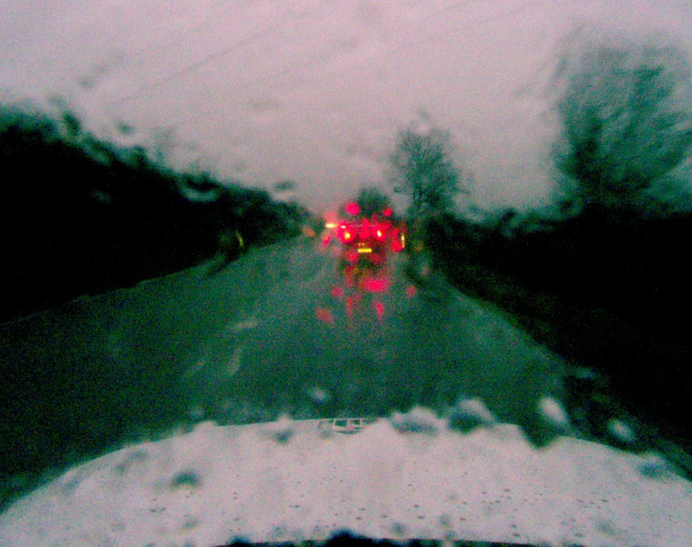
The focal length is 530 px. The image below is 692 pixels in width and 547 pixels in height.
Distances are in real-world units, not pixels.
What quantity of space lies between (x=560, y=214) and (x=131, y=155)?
1980 centimetres

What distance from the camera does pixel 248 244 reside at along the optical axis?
95.4ft

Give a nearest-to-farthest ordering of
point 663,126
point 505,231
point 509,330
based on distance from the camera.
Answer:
point 509,330, point 663,126, point 505,231

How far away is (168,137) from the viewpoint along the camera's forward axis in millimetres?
29396

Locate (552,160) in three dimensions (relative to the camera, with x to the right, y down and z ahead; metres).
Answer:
(7.27, -3.95, 18.24)

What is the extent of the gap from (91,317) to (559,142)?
45.7ft

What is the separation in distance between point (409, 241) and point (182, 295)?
1881 centimetres

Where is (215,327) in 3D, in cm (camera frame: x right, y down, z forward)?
(-197, 77, 809)

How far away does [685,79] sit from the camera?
14.1 meters

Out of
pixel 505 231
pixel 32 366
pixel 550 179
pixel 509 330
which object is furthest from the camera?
pixel 505 231

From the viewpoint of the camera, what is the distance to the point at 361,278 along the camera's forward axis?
18.8 m

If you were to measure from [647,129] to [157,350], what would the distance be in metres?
13.6

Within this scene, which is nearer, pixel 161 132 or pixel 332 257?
pixel 332 257

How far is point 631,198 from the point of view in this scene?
14390mm

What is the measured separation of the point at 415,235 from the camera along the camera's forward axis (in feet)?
95.2

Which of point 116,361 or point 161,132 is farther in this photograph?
point 161,132

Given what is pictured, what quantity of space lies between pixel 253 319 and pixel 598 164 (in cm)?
1151

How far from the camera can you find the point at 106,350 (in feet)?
21.6

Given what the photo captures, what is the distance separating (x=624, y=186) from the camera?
13.5 meters

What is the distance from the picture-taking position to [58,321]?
8.81m

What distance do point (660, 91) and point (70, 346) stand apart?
14.8 metres

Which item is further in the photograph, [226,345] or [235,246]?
[235,246]

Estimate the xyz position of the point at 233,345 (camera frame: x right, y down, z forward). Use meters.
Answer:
(-1.49, 0.92, 7.09)
